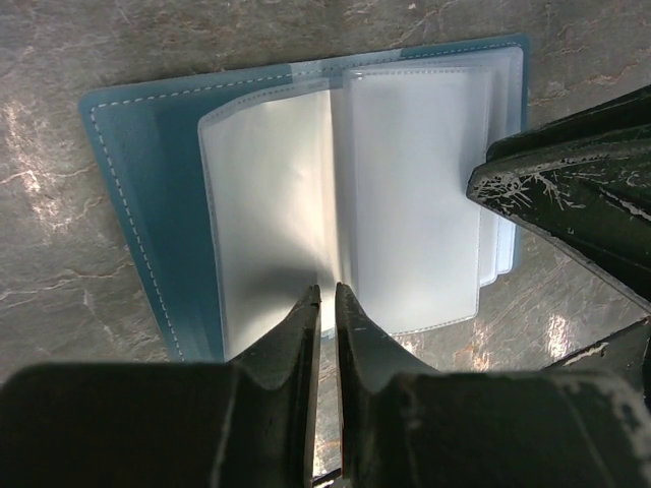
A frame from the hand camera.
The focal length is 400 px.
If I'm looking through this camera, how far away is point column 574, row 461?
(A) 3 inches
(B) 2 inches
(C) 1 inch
(C) 1 inch

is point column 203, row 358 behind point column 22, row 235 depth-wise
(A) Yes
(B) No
(A) Yes

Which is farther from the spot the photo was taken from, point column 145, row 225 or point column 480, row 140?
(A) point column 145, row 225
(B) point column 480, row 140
(B) point column 480, row 140

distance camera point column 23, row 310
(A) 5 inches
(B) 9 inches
(A) 5 inches

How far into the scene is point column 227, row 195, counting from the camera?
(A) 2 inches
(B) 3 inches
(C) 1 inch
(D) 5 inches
(D) 5 inches

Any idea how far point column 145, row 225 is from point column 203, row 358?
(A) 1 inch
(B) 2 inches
(B) 2 inches

